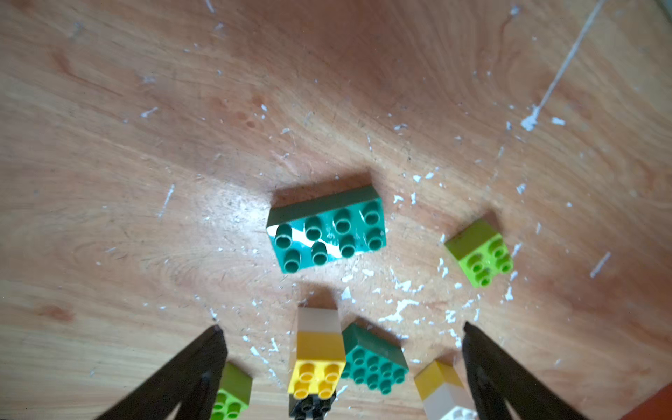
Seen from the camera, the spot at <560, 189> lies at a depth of seventeen centimetres.
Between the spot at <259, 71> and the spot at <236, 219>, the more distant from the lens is the spot at <236, 219>.
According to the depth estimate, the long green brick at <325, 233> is thirteen centimetres from the camera.
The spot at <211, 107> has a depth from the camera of eleven centimetres.
